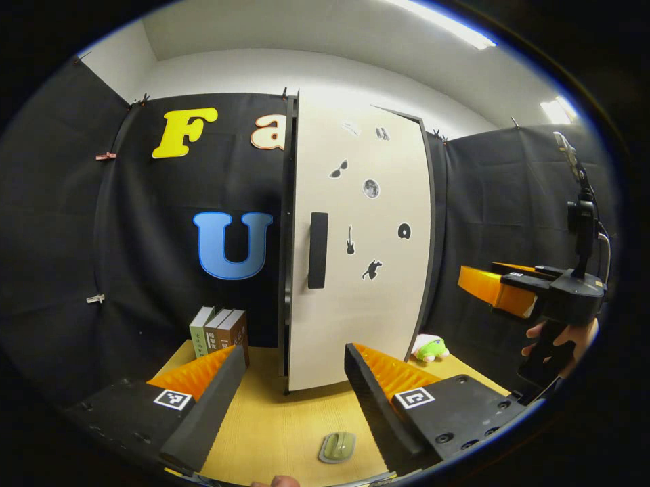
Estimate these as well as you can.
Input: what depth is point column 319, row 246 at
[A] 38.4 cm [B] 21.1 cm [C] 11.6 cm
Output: A
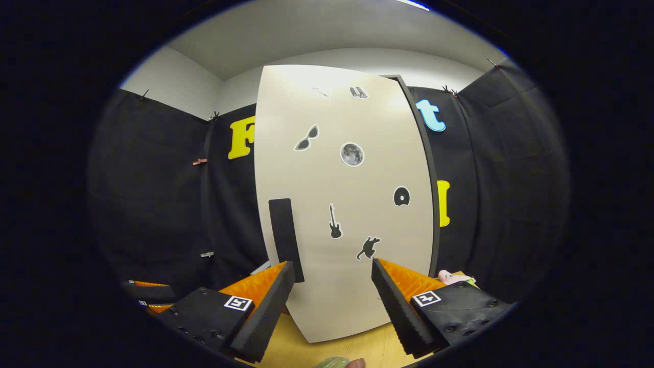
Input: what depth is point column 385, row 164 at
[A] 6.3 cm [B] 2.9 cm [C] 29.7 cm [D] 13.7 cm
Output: C
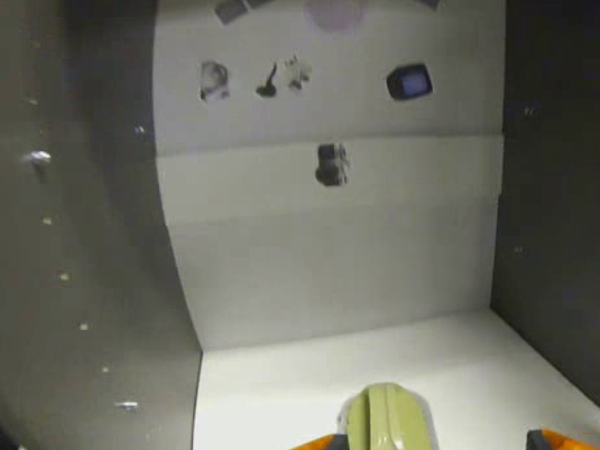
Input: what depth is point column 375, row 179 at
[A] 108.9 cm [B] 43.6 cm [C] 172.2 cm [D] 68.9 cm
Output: B
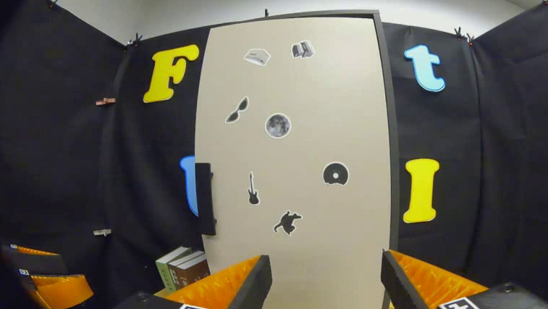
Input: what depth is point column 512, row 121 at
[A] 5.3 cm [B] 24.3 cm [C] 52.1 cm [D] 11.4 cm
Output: C
